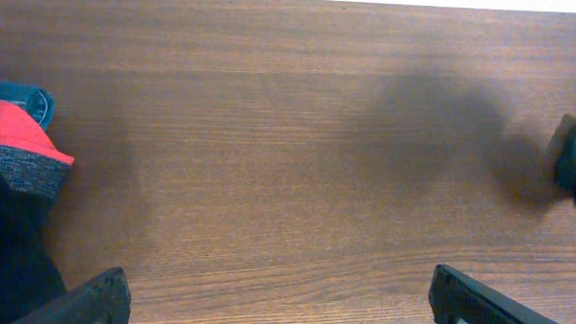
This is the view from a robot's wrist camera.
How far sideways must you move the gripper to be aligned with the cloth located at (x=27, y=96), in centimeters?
left: 25.4
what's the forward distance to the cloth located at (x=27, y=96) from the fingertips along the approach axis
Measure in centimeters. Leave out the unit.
23.8
